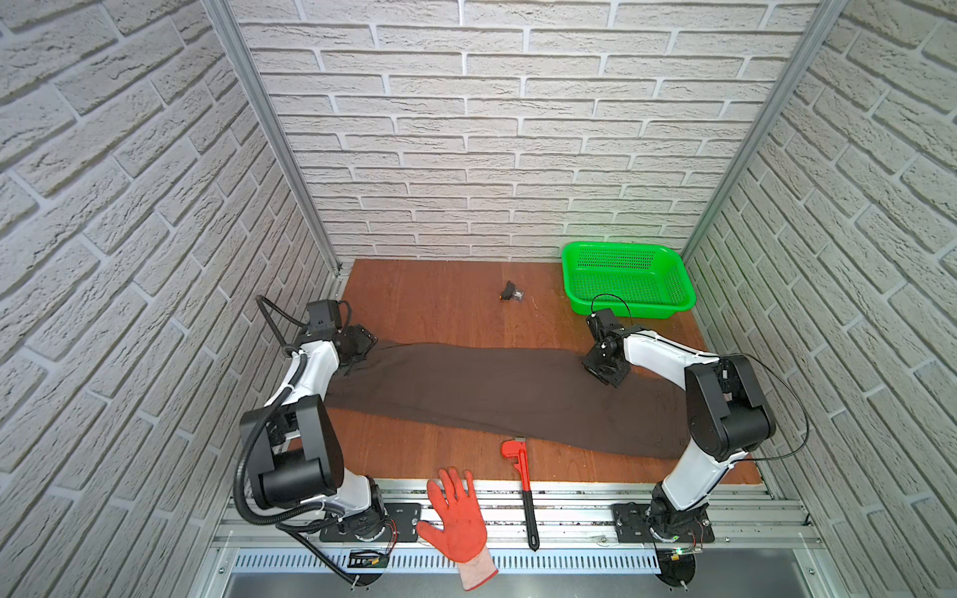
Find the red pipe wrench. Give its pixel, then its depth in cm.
(514, 449), 84.2 cm
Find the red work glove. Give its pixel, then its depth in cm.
(463, 539), 72.6 cm
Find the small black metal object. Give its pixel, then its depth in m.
(510, 292), 1.155 m
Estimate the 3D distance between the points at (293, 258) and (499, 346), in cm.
63.6
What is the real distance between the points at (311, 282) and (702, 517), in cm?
116.6
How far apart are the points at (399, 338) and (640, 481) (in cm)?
71.9
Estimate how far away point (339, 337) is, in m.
0.664
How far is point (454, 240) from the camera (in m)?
1.202
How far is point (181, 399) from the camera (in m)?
0.646
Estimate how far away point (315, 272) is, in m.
1.163
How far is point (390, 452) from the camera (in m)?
0.843
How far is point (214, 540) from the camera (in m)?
0.736
